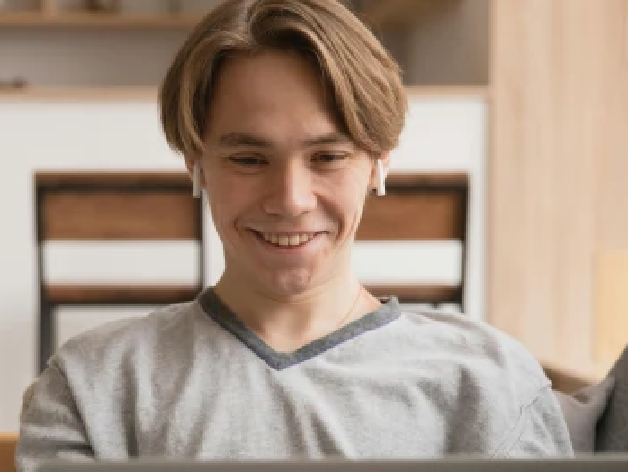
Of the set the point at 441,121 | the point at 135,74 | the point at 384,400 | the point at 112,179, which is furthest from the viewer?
the point at 135,74

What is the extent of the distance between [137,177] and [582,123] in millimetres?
1301

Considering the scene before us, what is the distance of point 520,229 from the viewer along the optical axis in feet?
12.7

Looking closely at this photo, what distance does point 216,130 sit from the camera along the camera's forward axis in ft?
4.34

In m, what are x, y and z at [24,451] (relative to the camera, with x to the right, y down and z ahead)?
(-0.26, 0.19, 1.27)

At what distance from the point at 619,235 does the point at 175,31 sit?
2282 millimetres

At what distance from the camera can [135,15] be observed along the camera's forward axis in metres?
5.35

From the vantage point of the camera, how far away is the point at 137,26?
18.0ft

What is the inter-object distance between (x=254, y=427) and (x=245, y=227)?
19cm

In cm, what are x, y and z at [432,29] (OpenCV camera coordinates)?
(39, -68, 481)

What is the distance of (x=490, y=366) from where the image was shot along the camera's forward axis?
1343 millimetres

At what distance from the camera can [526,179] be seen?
3.85 metres

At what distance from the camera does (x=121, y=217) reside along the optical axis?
3202 millimetres

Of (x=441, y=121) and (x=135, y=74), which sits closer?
(x=441, y=121)

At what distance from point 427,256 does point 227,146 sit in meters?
2.50

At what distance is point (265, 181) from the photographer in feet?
4.29

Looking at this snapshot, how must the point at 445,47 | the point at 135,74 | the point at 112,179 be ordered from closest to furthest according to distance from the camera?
the point at 112,179 → the point at 445,47 → the point at 135,74

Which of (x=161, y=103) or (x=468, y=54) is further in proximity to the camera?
(x=468, y=54)

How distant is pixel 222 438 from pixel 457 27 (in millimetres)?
3234

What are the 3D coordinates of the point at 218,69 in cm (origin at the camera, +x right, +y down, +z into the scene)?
(-9, -15, 133)

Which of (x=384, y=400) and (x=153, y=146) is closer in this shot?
(x=384, y=400)

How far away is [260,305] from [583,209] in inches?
104

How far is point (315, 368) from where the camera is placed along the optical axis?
4.28 feet
